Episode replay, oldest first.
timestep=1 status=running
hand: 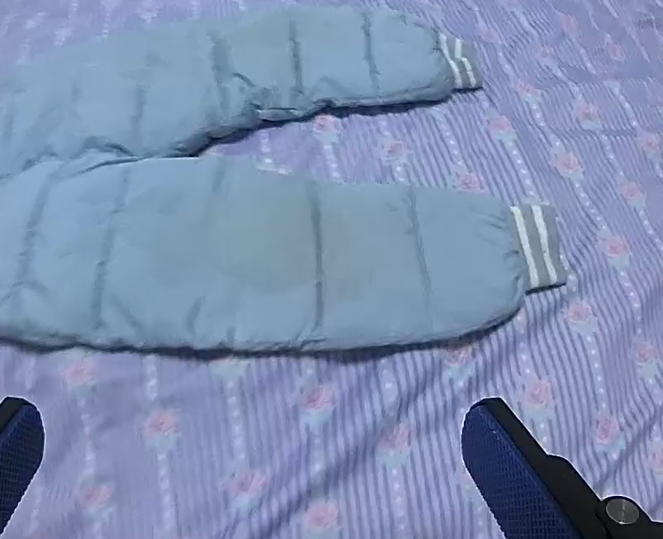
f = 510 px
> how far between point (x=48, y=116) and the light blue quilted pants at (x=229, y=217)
Around 0.204 m.
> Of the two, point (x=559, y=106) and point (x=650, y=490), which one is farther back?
Point (x=559, y=106).
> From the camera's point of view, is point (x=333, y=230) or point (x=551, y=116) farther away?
Point (x=551, y=116).
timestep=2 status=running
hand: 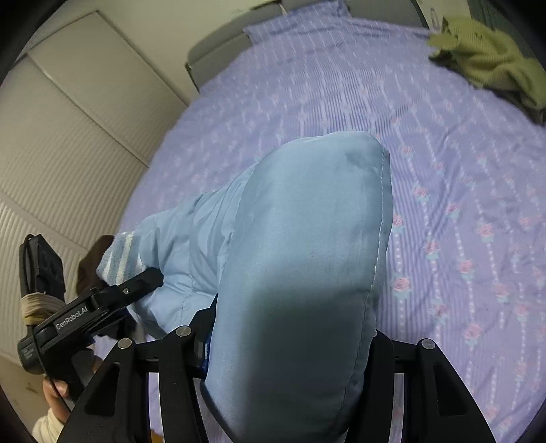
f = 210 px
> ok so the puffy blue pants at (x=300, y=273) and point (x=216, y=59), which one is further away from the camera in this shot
Point (x=216, y=59).
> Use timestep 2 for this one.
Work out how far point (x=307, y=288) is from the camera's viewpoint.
Around 0.060 m.
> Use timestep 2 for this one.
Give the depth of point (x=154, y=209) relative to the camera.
Around 0.590 m.
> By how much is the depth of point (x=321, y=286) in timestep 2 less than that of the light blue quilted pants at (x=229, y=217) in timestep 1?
0.290 m.
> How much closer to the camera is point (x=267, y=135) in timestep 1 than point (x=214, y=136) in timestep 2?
0.205 m.
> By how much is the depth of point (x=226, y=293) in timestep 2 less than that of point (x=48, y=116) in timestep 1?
0.310 m.
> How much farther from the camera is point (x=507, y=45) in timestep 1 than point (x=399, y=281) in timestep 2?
0.261 m.
